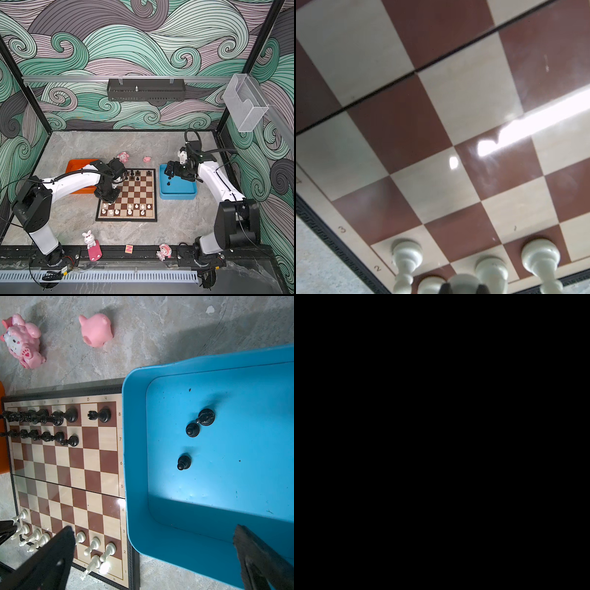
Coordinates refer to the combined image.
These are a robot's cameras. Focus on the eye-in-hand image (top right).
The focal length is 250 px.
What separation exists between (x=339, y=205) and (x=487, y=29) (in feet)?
0.31

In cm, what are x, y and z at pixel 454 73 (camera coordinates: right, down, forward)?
(0.4, -2.5, 9.1)

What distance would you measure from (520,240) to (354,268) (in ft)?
0.30

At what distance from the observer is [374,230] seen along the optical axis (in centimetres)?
12.6

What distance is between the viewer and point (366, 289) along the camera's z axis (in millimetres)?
169

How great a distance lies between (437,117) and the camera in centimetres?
9.9

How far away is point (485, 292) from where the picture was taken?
0.09m

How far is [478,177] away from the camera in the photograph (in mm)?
111

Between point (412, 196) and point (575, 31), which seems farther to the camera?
point (412, 196)

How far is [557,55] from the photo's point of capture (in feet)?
0.29

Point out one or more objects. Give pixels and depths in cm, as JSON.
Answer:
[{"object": "board", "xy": [456, 21], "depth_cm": 8.4}]

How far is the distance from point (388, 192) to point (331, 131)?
0.03 m

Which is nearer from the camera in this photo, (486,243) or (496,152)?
(496,152)

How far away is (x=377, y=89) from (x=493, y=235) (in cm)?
8.6

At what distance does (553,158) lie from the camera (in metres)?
0.11

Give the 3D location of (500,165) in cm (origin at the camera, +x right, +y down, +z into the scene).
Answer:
(2.5, 0.8, 10.8)

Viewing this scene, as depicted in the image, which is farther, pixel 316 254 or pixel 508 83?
pixel 316 254

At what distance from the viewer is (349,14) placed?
0.276 feet
